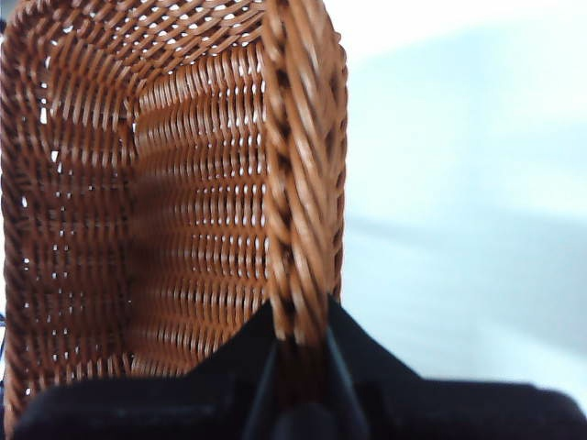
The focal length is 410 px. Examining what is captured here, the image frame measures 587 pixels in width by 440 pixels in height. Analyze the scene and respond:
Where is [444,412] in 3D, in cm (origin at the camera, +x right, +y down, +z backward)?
(1.9, 2.5, -5.4)

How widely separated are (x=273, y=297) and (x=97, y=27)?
0.593 ft

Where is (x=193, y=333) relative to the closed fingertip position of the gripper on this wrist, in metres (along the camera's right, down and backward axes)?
(-0.052, 0.030, -0.069)

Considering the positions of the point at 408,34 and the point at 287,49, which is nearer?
the point at 287,49

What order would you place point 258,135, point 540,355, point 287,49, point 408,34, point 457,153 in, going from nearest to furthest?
point 287,49
point 258,135
point 540,355
point 457,153
point 408,34

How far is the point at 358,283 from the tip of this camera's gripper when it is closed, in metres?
0.170

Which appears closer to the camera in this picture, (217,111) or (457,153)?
(217,111)

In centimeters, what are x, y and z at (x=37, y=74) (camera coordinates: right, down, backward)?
(-13.5, -7.4, -21.2)

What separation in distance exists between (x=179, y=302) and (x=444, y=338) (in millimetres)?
161

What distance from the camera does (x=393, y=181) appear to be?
297 millimetres

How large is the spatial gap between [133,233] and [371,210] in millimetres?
162

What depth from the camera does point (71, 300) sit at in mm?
222

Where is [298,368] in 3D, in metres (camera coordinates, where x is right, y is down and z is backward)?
(-0.001, 0.035, -0.098)

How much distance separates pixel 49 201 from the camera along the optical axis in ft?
0.713

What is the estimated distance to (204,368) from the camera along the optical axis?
0.269 ft

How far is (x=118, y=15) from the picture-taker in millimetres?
196

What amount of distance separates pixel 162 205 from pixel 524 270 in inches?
8.23

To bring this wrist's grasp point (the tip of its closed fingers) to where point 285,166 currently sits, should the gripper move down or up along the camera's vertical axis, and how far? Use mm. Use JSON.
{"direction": "up", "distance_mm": 39}

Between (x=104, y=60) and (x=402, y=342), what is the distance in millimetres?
245

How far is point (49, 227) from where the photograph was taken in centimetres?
21.7

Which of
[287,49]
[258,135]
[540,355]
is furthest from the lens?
[540,355]

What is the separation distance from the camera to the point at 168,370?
21.2 centimetres

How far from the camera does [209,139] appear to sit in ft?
0.677

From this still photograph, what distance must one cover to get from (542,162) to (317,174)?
0.206 meters

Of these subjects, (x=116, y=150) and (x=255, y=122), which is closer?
(x=255, y=122)

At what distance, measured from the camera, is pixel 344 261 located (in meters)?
0.307

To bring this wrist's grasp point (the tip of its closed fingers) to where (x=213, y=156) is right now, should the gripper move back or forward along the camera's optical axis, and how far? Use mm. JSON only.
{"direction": "forward", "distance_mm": 70}
